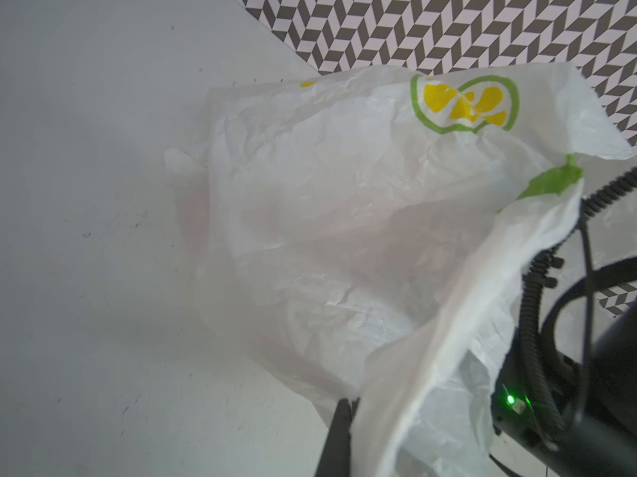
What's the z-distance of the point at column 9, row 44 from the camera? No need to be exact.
~21 centimetres
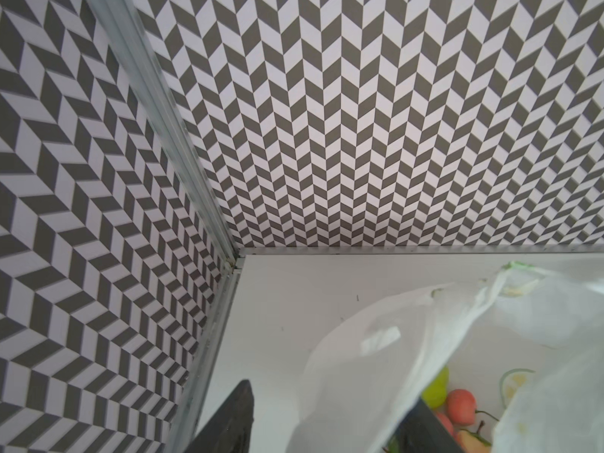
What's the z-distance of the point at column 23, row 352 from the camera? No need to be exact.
~22 centimetres
